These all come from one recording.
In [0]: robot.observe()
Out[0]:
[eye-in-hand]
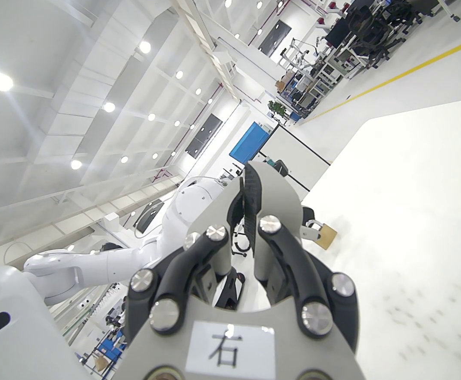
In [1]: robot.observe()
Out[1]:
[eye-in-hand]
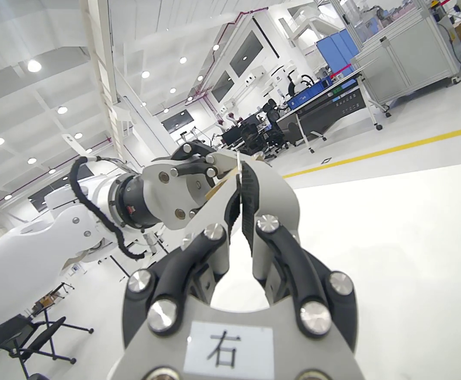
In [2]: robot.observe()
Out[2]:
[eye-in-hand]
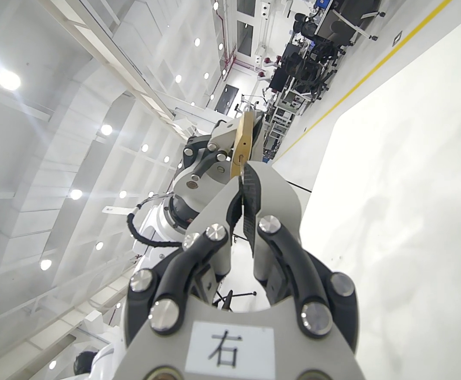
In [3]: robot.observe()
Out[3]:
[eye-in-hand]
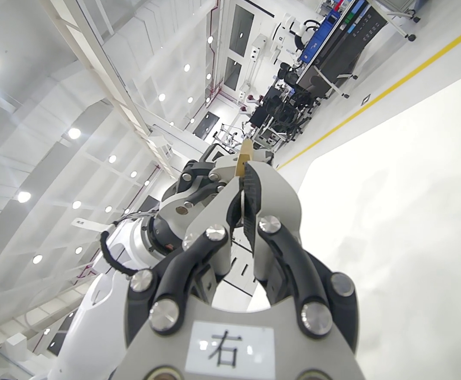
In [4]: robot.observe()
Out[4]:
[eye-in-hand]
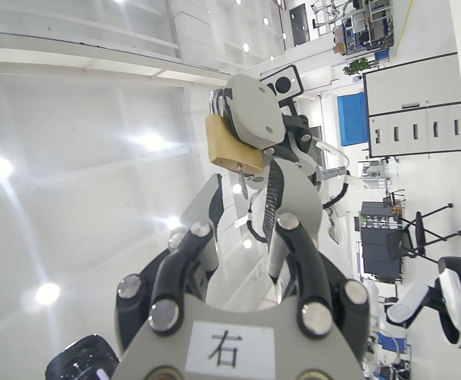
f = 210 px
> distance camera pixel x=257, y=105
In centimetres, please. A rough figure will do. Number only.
14
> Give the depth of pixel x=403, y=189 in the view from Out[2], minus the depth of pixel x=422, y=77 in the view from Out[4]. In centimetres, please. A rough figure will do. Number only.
-111
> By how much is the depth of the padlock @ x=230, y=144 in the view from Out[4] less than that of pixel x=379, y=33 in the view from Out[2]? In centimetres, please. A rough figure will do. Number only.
207
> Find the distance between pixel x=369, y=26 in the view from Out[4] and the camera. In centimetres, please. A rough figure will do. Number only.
418
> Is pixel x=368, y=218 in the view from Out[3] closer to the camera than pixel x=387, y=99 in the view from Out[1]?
Yep.
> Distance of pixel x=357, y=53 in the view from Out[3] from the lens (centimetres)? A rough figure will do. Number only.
231
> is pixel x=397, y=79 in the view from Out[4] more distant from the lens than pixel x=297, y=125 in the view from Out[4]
Yep.
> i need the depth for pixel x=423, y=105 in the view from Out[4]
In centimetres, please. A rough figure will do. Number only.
140
